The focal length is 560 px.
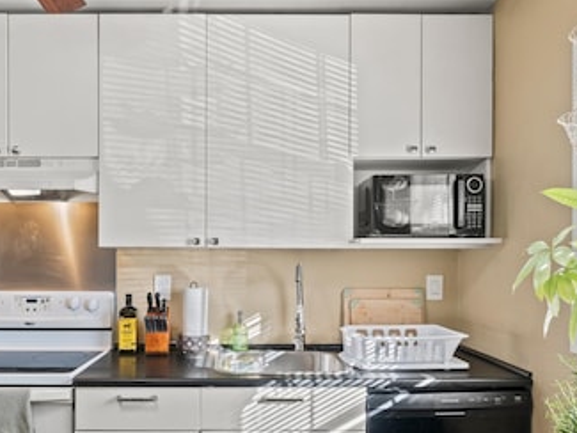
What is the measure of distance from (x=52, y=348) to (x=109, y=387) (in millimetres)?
736

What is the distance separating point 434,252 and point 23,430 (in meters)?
2.01

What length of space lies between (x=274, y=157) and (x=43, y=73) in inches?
41.9

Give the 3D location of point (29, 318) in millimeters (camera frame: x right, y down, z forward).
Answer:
(-1247, 492, 2593)

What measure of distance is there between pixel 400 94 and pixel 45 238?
1.80 m

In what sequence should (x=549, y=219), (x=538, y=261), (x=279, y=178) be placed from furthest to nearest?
(x=279, y=178)
(x=549, y=219)
(x=538, y=261)

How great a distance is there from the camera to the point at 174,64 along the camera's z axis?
2.51m

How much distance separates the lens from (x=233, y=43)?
253cm

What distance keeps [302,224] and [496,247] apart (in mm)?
854

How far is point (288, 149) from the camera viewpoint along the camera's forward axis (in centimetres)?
251

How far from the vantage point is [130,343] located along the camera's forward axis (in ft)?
8.41

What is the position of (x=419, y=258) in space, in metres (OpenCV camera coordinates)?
(0.65, 0.22, 2.84)

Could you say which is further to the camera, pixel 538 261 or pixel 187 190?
pixel 187 190

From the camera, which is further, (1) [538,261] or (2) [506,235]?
(2) [506,235]

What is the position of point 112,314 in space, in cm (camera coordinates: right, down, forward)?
(-86, 48, 266)

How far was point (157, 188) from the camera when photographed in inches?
96.6

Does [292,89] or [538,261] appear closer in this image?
[538,261]

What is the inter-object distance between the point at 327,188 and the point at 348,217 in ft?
0.52

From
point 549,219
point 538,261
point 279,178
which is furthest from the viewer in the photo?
point 279,178

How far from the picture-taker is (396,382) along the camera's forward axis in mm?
2078

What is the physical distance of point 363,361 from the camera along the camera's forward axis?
91.1 inches

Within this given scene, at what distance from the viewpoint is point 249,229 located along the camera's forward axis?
248 cm

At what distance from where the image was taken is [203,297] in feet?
8.63
